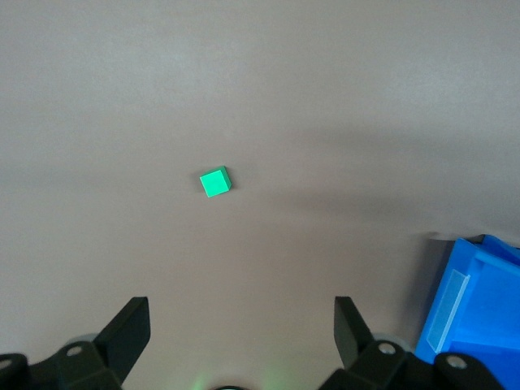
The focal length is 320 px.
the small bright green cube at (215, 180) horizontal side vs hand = left
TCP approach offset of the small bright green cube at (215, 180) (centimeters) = 32
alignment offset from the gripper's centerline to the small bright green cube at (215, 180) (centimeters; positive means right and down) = -6, -6
